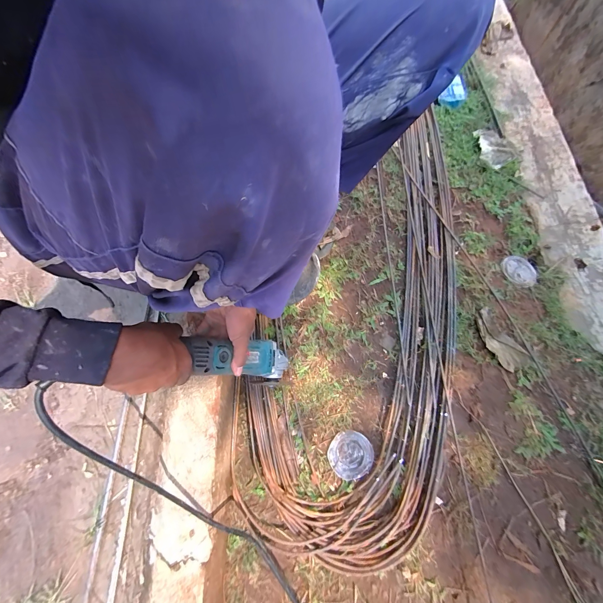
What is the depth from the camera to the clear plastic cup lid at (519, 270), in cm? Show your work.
Opposite edges: (502, 271), (537, 272)
Real size across the line of sight ~ 9.2 cm
Size in pixels = sqrt((537 - 502)**2 + (272 - 271)**2) = 35 px
Focal length ~ 270 px
Depth = focal length * real size / size in pixels = 270 * 9.2 / 35 = 71.0 cm
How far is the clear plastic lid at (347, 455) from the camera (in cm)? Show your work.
Opposite edges: (350, 430), (350, 481)
Real size across the line of sight ~ 10.6 cm
Size in pixels = 481 - 430 = 51 px
Depth = focal length * real size / size in pixels = 270 * 10.6 / 51 = 56.1 cm
